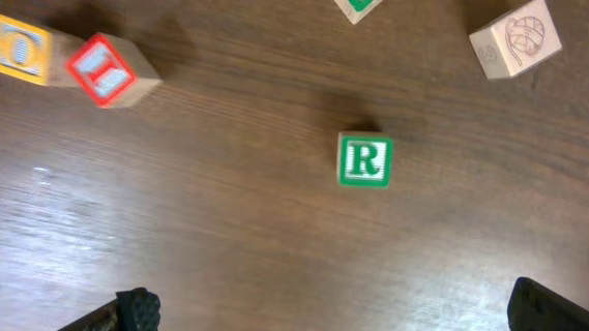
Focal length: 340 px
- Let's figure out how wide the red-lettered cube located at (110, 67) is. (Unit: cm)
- Around 3.9cm across.
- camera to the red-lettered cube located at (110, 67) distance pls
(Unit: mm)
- Around 186mm.
